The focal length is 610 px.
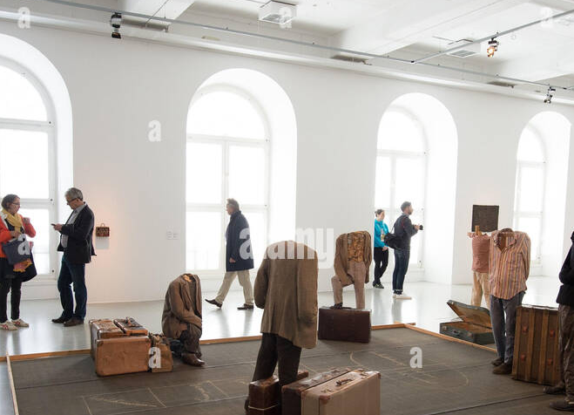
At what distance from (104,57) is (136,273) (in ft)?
11.5

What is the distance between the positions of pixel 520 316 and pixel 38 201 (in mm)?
8048

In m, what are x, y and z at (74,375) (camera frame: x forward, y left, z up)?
(5.43, 1.95, -1.54)

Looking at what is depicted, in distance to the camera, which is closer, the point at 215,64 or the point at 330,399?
the point at 330,399

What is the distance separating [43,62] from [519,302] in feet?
25.8

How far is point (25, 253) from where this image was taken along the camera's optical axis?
733cm

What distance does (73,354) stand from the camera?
20.4ft

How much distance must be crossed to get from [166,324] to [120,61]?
220 inches

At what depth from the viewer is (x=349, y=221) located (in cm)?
1220

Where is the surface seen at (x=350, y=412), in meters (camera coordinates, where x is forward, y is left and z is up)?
(3.86, -0.42, -1.35)

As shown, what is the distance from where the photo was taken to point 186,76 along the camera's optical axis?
10.7m

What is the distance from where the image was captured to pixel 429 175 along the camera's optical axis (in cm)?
1429

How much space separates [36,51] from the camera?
9667 millimetres

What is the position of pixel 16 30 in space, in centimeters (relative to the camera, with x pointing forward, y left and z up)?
(946, 403, 259)

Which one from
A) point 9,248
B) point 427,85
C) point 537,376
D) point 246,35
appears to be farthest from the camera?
point 427,85

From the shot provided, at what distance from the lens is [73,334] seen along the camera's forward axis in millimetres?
7233

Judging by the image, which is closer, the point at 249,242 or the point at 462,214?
the point at 249,242

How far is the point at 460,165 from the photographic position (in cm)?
1363

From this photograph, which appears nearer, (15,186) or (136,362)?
(136,362)

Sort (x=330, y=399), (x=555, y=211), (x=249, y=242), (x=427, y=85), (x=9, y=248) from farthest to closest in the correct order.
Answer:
1. (x=555, y=211)
2. (x=427, y=85)
3. (x=249, y=242)
4. (x=9, y=248)
5. (x=330, y=399)

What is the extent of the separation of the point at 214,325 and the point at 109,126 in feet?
13.2

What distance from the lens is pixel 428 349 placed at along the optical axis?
6.83 m

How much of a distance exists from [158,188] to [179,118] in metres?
1.25
